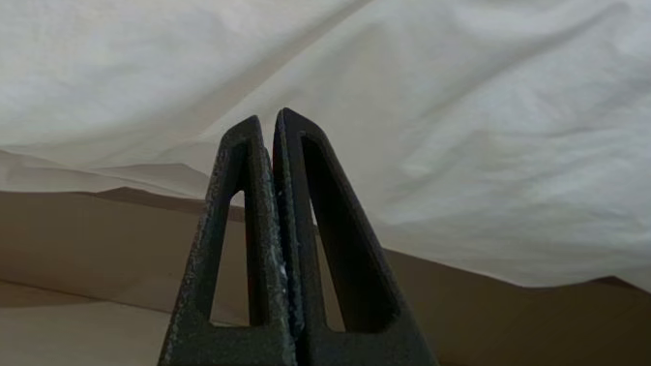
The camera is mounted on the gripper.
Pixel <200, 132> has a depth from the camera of 48.7 cm.
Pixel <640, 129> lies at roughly 49.7 cm from the camera.
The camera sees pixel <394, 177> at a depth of 50.9 cm.
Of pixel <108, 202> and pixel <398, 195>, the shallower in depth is pixel <398, 195>.
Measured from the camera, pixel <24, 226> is 78.1 cm away.
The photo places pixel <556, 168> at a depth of 50.0 cm.
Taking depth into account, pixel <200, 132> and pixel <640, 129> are 31.9 cm apart.
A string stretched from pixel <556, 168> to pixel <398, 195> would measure 11.4 cm.
